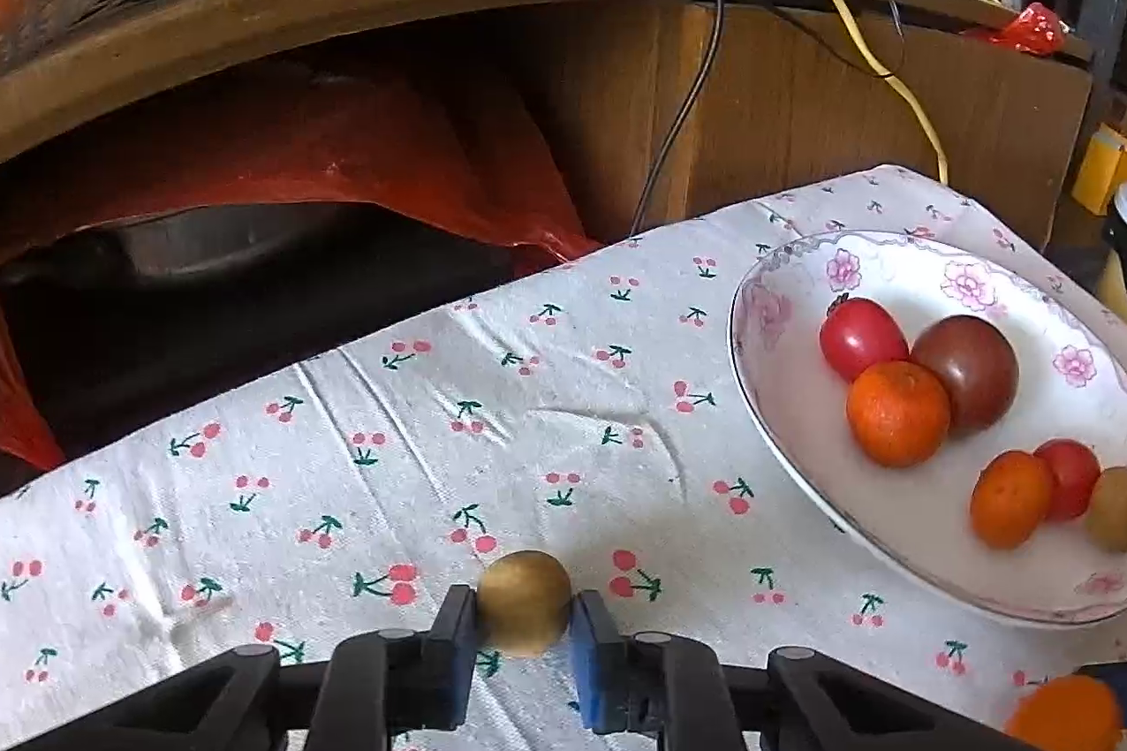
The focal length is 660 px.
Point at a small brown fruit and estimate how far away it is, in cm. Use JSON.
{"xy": [524, 602], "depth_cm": 14.1}
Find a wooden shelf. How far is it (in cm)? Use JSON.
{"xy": [342, 15], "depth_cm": 17.6}
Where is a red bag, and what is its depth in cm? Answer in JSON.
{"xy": [308, 156], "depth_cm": 25.0}
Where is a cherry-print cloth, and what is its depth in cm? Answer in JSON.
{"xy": [342, 474], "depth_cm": 18.7}
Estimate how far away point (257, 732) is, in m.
0.075
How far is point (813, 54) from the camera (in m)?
0.258
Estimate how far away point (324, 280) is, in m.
0.301
